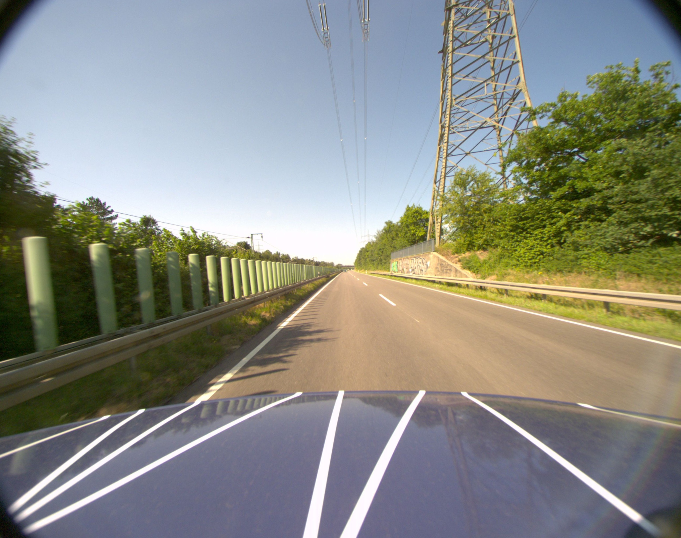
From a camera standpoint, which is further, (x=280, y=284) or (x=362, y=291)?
(x=362, y=291)

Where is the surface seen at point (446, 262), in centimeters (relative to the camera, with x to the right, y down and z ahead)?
(805, -69, 1834)

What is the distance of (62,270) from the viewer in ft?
16.8

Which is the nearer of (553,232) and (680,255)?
(680,255)

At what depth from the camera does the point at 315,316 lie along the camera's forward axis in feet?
28.1

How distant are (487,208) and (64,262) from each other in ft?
70.1

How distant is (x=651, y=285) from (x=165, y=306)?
45.1 ft

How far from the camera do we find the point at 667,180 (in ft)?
24.3

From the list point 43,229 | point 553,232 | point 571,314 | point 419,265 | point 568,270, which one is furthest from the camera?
point 419,265

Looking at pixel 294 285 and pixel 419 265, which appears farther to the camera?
pixel 419 265

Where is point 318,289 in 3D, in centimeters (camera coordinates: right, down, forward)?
(-194, 148, 1976)

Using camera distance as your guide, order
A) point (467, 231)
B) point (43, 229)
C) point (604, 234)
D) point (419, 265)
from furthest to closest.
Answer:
point (419, 265) > point (467, 231) > point (604, 234) > point (43, 229)

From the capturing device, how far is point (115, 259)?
20.4 feet

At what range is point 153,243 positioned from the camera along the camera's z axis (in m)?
9.25

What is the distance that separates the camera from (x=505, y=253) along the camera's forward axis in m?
15.8

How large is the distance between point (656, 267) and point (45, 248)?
16085 mm

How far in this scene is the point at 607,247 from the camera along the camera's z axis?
371 inches

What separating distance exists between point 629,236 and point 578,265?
6.31 feet

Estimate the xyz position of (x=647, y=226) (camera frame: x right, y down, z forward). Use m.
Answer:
(11.05, -1.64, 8.63)

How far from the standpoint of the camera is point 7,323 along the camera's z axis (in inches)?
135

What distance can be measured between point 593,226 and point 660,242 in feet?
6.64

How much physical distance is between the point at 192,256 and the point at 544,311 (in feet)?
41.3

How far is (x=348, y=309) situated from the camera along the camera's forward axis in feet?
32.2
